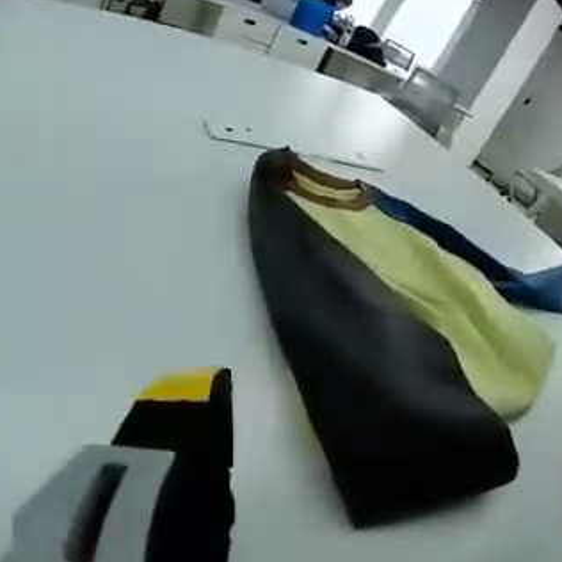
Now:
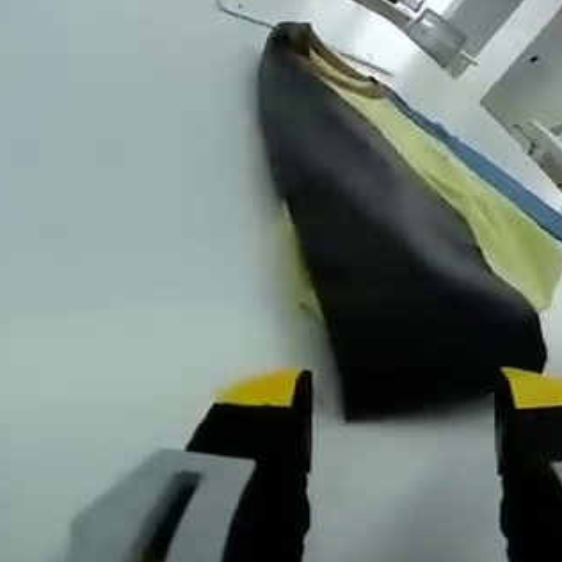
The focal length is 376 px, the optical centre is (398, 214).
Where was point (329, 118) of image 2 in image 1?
[314, 258]
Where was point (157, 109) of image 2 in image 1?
[164, 270]
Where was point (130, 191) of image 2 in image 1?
[156, 357]
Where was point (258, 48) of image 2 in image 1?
[246, 180]
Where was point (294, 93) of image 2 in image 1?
[281, 233]
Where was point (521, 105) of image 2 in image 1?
[520, 152]
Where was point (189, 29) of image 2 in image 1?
[180, 166]
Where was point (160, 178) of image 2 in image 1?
[178, 342]
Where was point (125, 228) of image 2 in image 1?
hidden
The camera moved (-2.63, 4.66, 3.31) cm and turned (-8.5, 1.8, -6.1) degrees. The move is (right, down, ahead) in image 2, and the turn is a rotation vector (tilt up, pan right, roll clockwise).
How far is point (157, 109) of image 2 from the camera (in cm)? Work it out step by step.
Match in image 1: (164, 270)
Lens distortion: too large to triangulate
Estimated depth ~ 16.8 cm
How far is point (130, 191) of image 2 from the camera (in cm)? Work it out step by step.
Match in image 1: (156, 357)
Lens distortion: too large to triangulate
Estimated depth ~ 12.6 cm
